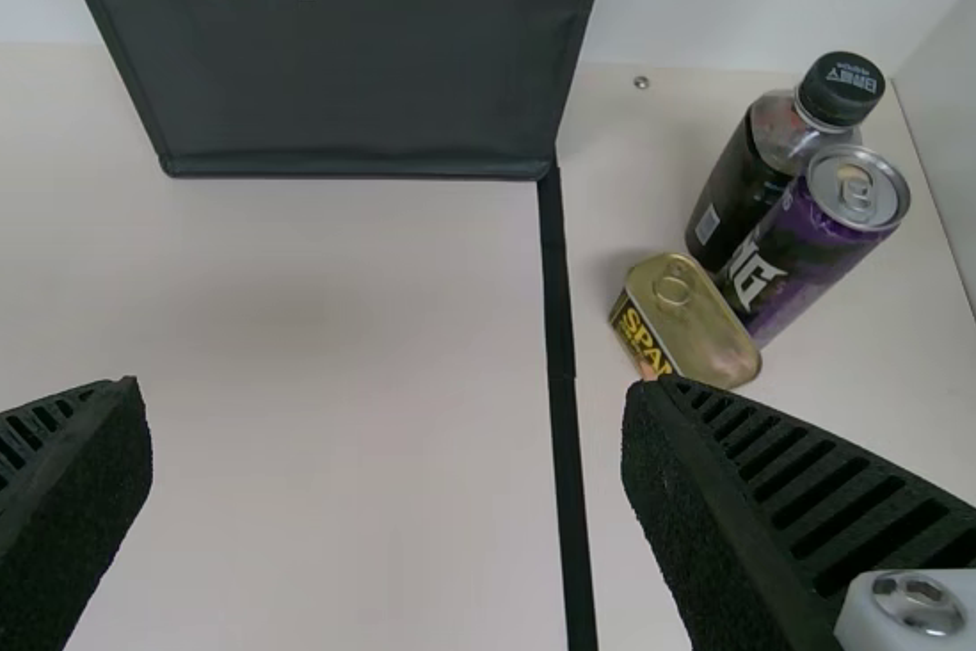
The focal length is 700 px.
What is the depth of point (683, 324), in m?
0.439
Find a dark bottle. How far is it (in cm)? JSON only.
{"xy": [788, 125], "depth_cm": 40.0}
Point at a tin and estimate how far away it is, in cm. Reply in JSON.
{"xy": [674, 324], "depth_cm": 43.9}
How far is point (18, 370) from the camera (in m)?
0.454
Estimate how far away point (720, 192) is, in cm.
45.9
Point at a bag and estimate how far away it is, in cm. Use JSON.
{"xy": [296, 50], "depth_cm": 40.6}
